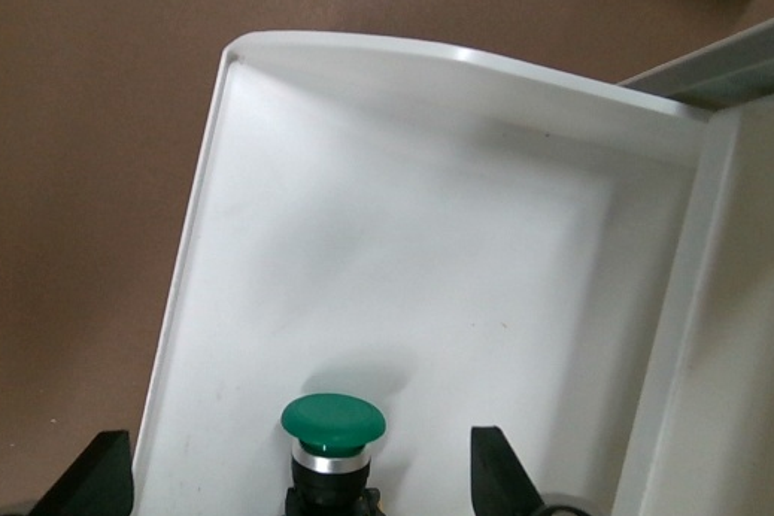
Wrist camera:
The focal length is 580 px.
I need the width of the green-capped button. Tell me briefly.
Measured across, the green-capped button comes to 4 centimetres.
